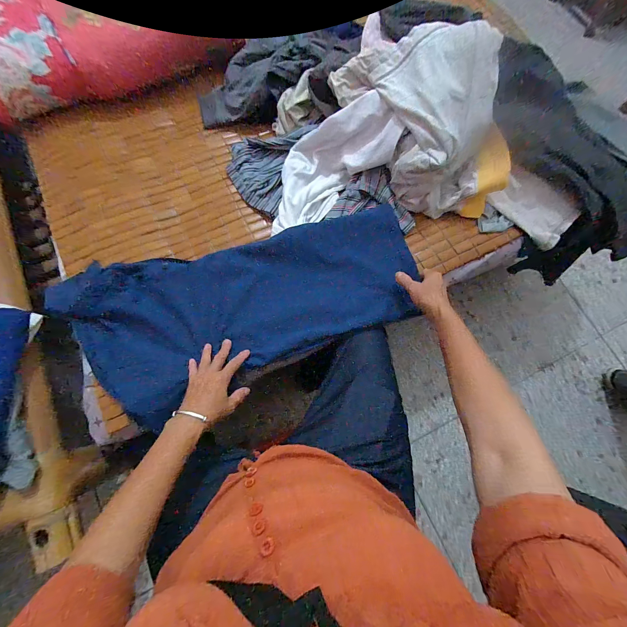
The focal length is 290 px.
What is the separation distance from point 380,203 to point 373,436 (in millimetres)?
462

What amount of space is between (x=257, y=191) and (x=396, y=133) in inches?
11.80

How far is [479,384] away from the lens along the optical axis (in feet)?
1.19

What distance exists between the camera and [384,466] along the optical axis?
44.9cm

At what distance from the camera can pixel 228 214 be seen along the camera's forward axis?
24.17 inches

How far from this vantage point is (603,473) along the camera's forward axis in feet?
2.95

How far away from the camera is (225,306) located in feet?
1.75

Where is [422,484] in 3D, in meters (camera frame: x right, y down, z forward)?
(0.332, 0.521, 0.875)

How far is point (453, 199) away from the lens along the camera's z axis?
597mm

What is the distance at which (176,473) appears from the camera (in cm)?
34.7

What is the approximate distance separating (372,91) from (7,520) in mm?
958

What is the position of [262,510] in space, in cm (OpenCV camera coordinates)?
(-4.8, 18.7, 27.2)

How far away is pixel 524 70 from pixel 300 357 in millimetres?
797

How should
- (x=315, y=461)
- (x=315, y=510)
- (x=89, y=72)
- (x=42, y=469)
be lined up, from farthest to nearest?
1. (x=89, y=72)
2. (x=42, y=469)
3. (x=315, y=461)
4. (x=315, y=510)

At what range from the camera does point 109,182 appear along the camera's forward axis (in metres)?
0.59

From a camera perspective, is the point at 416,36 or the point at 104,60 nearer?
the point at 416,36

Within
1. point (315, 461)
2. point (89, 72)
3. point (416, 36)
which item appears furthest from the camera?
point (89, 72)

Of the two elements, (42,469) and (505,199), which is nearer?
(42,469)

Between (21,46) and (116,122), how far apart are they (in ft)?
0.76

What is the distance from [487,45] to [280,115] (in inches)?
16.08

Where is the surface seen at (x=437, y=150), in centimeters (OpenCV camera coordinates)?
(22.9, -30.1, 52.8)

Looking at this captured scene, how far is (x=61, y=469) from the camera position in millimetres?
489

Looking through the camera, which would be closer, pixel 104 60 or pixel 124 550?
pixel 124 550
